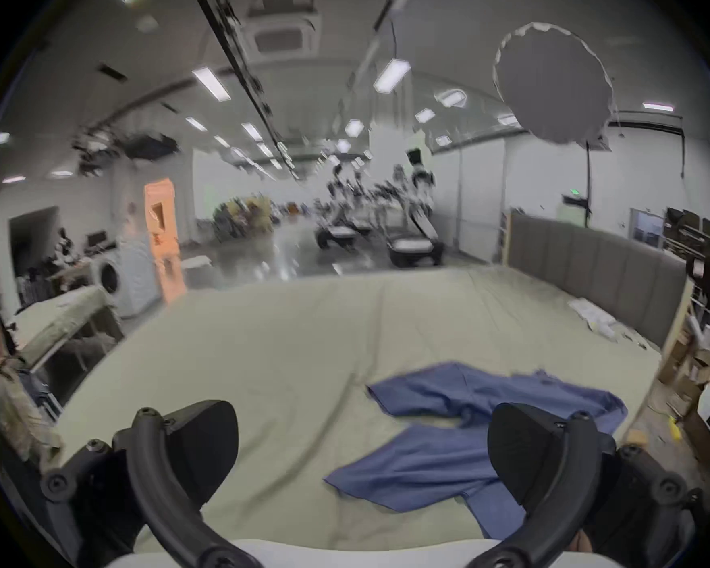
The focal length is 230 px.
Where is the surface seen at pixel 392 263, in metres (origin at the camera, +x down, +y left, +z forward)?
(-0.278, -0.504, 3.033)

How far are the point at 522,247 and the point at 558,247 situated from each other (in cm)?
27.5

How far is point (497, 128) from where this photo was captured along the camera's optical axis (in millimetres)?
6484

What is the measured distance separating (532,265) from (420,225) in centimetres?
187.6

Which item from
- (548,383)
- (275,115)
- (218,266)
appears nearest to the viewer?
(548,383)

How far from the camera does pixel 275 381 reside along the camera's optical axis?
1.457 feet

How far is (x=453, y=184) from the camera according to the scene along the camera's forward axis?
3.468 metres

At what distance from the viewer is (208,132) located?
5794 mm

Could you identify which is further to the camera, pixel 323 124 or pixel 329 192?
pixel 323 124

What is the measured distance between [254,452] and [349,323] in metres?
0.457

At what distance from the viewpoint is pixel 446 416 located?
34.0 cm

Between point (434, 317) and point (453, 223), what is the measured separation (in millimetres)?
3529

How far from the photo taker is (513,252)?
47.49 inches

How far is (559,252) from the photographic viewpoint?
85.7 centimetres

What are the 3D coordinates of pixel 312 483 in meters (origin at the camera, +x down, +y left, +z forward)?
(0.276, 0.063, 0.235)

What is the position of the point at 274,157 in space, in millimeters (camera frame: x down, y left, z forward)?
(-4437, 2828, 6948)

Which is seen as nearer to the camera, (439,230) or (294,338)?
(294,338)

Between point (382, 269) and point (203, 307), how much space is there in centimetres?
232.6

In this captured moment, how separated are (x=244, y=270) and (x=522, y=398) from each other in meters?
3.668

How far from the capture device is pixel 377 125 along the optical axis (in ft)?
18.059

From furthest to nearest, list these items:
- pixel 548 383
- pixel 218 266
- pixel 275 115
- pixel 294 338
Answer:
1. pixel 275 115
2. pixel 218 266
3. pixel 294 338
4. pixel 548 383

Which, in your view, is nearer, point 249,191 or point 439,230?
point 439,230

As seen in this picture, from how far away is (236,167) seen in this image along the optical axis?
257.21 inches
